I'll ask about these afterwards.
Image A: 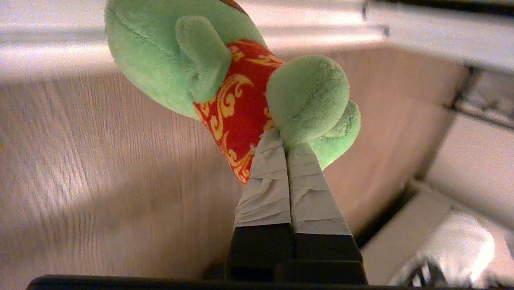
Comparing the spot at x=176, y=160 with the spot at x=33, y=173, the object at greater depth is the spot at x=176, y=160.
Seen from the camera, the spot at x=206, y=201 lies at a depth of 587mm.
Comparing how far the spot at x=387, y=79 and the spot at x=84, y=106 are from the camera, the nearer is the spot at x=84, y=106.
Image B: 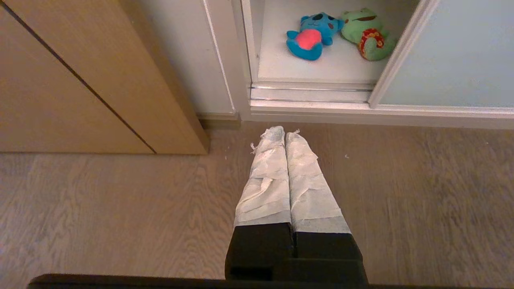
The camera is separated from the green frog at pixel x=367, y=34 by 780mm.
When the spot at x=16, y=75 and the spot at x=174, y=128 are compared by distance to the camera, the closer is the spot at x=16, y=75.
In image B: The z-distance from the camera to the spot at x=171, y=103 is 541mm.
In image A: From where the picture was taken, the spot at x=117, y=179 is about 418mm away.
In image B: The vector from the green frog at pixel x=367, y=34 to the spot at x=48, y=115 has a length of 880mm.
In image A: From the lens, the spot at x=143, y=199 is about 469mm away.
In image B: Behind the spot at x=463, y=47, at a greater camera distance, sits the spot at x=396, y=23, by 320mm.
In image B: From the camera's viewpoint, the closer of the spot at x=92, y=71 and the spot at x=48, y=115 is the spot at x=92, y=71.
